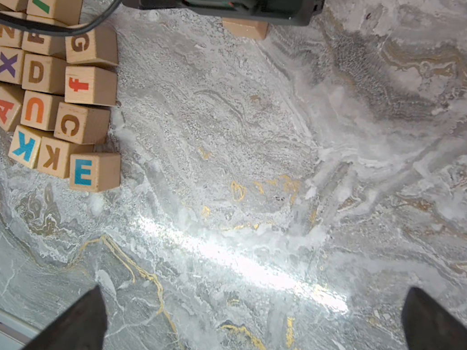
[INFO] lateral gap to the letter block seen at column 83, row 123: Left: 14 centimetres
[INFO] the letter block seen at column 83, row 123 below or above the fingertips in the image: Above
